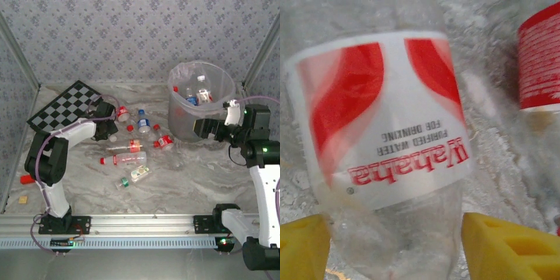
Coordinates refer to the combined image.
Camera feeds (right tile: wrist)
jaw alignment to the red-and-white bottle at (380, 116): 0.004 metres to the left / 0.050 metres up
